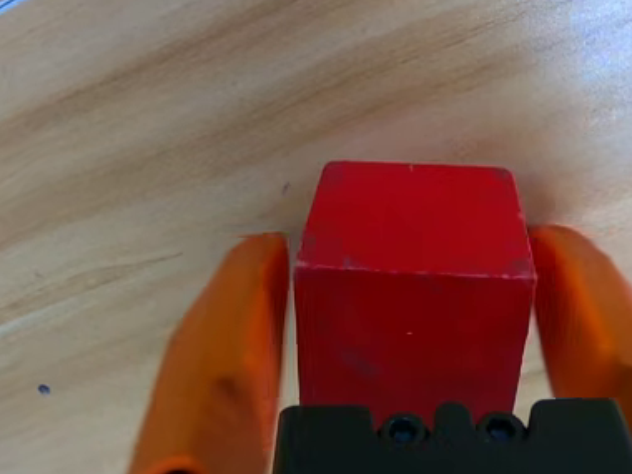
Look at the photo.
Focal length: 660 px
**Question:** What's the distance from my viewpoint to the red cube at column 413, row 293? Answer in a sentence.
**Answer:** Looking through the camera, the red cube at column 413, row 293 is about 11.1 cm away.

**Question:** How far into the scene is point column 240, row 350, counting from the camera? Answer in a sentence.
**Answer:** The camera sees point column 240, row 350 at a depth of 10.5 cm.

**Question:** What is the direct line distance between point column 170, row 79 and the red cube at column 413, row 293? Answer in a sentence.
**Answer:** The estimated distance from the red cube at column 413, row 293 to point column 170, row 79 is 6.9 cm.

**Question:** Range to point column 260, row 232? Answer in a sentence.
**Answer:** The camera is separated from point column 260, row 232 by 15.5 cm.

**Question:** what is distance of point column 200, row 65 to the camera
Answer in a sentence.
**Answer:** From the viewpoint of this photo, point column 200, row 65 is 13.5 cm away.

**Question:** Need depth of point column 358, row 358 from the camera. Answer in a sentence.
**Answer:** Seen from the camera, point column 358, row 358 lies at a depth of 11.9 cm.

